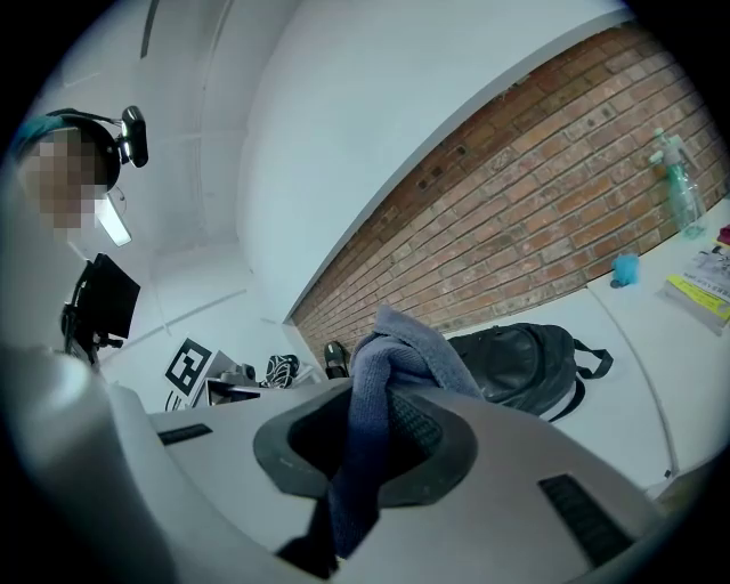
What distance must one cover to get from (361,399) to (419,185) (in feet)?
2.518

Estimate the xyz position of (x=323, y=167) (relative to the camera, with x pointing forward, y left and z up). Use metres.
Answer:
(0.723, 0.221, 0.627)

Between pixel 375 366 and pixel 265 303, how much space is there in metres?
2.652

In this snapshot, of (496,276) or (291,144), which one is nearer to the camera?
(496,276)

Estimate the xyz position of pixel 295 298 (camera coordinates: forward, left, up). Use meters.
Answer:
(1.534, 0.674, -0.049)

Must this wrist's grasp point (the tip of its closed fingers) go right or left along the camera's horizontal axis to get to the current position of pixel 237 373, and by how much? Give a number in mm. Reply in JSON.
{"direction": "left", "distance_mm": 148}

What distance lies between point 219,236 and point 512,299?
357.4 centimetres

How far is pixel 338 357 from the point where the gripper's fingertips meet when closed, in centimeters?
157.8

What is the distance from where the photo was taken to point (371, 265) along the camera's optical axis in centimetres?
97.0

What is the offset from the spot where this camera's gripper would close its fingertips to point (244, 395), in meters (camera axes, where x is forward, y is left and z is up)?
(0.026, 0.115, -0.048)

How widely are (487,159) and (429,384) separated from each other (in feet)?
2.342

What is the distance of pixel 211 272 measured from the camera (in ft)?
6.582

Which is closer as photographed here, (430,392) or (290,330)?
(430,392)

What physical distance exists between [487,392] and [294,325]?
249.8 cm

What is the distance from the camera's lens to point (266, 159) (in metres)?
1.055

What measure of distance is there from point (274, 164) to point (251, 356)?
2.180 metres

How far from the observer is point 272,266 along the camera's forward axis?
1.667m

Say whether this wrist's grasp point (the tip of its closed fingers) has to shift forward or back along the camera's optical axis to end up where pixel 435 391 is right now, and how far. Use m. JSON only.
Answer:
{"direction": "back", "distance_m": 0.026}

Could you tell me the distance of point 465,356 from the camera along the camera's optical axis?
35.6cm

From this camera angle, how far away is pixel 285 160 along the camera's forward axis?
0.897 m

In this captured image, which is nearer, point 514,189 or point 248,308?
point 514,189

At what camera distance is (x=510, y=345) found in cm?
30.2

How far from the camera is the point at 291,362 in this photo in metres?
1.835

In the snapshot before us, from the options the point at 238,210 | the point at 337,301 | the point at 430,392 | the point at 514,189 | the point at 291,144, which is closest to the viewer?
the point at 430,392

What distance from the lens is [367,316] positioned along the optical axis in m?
1.160

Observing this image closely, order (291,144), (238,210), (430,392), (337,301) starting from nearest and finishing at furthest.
(430,392) → (291,144) → (337,301) → (238,210)

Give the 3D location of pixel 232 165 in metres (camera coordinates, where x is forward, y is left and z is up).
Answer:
(1.409, 1.589, 1.491)
